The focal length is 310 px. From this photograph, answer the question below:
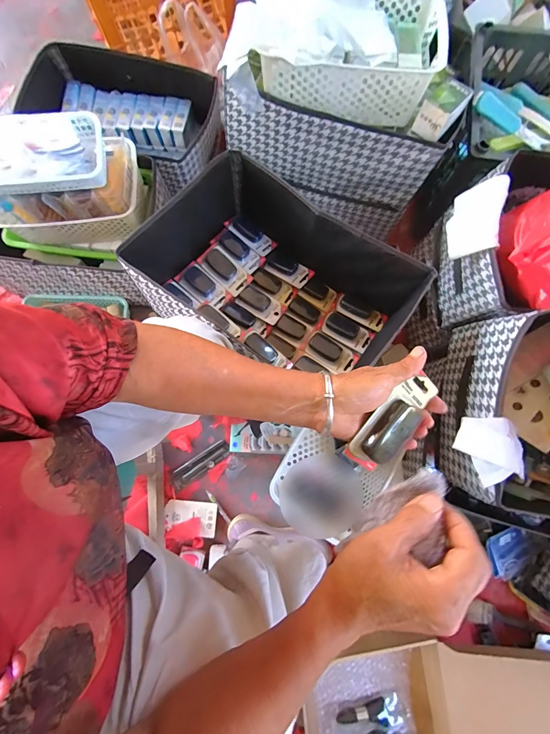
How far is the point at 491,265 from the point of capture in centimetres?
51.2

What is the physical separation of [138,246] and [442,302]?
0.60 m

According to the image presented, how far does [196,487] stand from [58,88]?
1.09 metres

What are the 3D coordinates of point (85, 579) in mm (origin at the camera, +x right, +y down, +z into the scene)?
(-143, 161, 232)

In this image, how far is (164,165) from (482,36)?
753 millimetres

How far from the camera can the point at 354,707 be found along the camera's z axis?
0.63 meters

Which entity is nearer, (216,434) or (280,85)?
(280,85)

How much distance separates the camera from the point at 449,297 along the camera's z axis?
2.072ft

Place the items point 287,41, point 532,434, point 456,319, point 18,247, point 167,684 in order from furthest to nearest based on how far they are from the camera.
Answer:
point 18,247, point 456,319, point 532,434, point 287,41, point 167,684

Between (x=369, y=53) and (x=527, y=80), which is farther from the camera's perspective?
(x=527, y=80)

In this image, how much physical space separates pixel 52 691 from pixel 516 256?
0.58 meters

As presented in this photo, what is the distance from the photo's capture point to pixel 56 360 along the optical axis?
207 mm

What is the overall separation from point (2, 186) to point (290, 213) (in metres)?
0.52

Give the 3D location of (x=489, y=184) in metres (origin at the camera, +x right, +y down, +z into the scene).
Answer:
(0.359, -0.305, 0.522)

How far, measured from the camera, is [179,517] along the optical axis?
71.6 centimetres

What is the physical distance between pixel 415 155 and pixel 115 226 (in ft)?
1.98

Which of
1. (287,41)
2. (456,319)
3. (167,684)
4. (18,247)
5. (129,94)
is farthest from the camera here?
(129,94)

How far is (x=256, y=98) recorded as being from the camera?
1.766 ft

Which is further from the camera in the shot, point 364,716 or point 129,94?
point 129,94

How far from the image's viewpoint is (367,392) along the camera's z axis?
0.28 m

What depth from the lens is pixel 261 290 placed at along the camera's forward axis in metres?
0.63

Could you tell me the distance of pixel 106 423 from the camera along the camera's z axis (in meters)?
0.34

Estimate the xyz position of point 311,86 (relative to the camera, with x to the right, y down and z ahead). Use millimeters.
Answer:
(60, -460, 508)
